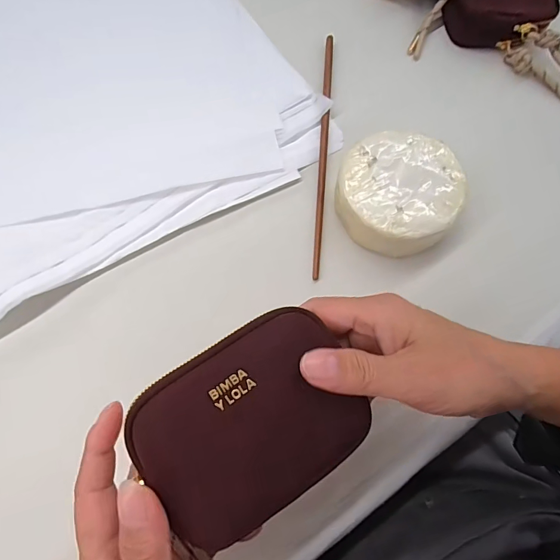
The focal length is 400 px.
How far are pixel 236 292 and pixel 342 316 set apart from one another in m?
0.132

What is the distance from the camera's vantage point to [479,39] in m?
0.383

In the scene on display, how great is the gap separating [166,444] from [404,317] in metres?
0.132

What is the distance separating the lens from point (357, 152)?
1.022ft

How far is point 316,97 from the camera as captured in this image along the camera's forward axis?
1.196ft

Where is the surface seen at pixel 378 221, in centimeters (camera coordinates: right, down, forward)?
(7.2, -4.3, 29.1)

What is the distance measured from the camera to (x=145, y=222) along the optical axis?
0.325 m

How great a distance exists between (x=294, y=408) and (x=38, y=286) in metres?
0.223

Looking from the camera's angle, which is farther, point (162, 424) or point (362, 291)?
point (362, 291)

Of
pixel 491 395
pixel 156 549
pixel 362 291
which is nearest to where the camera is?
pixel 156 549

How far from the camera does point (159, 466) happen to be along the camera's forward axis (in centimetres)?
18.6

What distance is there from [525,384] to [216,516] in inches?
6.41

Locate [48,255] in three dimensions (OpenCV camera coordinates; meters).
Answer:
(-0.180, -0.019, 0.308)

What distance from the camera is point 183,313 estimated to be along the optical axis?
1.083 feet

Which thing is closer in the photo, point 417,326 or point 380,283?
point 417,326

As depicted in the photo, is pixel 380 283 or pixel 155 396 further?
pixel 380 283

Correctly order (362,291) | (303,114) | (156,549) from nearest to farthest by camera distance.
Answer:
(156,549) → (362,291) → (303,114)

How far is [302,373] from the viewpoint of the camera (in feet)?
0.629

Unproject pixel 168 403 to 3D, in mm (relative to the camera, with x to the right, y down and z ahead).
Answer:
(-54, 60, 193)

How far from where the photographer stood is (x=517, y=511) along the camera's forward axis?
29.6 centimetres

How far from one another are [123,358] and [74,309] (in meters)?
0.056

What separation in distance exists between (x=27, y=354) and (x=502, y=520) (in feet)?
1.235

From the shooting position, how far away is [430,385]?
0.615 ft
